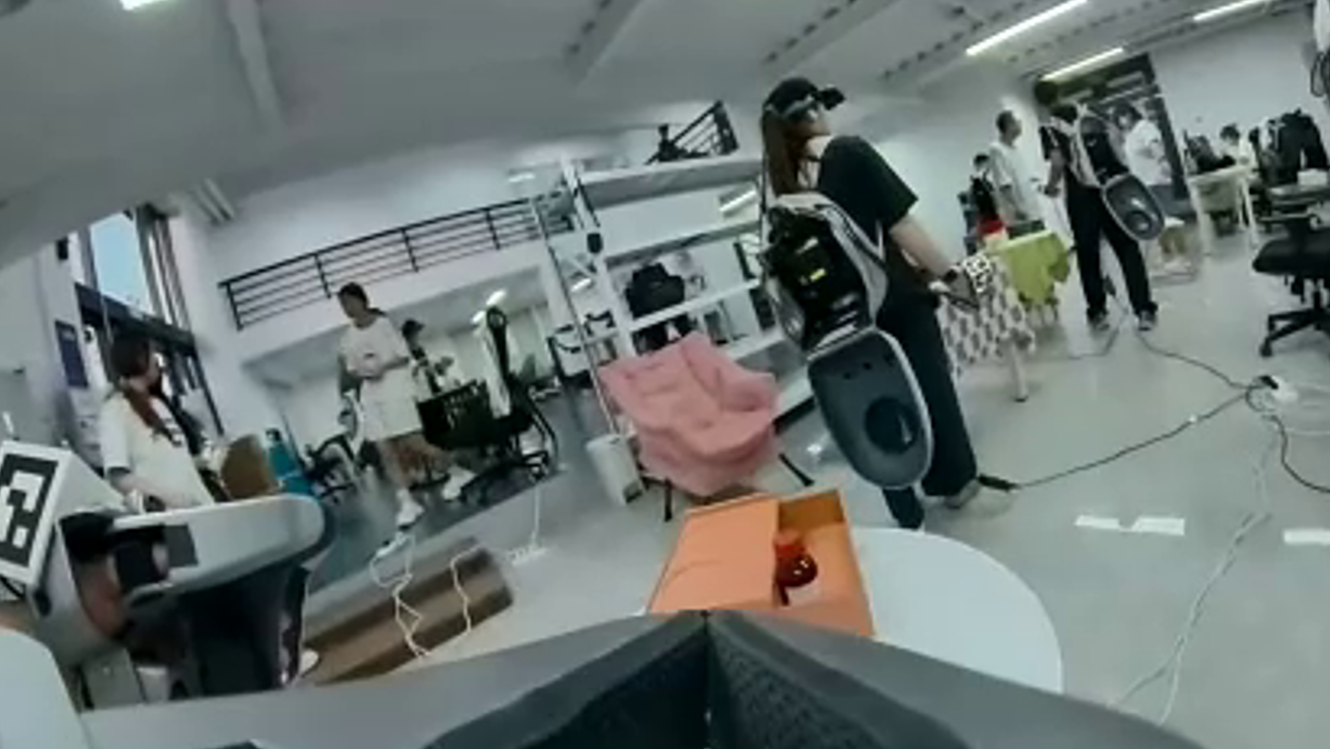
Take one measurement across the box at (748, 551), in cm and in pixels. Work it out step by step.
True span ≈ 23.2 cm
Edges: (676, 544), (853, 563)
Apparent span = sqrt((853 - 676)^2 + (563 - 544)^2) = 178 px
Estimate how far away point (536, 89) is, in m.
3.101
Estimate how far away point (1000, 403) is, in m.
2.499
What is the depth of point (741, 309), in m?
6.649
